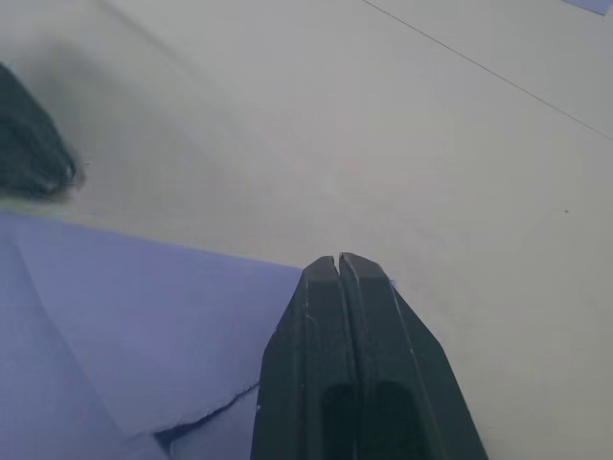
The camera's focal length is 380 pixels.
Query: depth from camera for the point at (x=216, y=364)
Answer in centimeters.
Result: Roughly 8.7 centimeters from the viewpoint.
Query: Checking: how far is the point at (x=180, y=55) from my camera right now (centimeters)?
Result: 19.2 centimeters.
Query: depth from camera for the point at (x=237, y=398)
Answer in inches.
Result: Roughly 3.2 inches.
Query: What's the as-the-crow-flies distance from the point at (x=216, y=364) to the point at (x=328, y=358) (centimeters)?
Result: Approximately 3.6 centimeters.
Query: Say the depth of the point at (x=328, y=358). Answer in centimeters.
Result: Estimated at 6.1 centimeters.
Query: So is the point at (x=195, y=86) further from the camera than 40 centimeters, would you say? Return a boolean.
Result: False
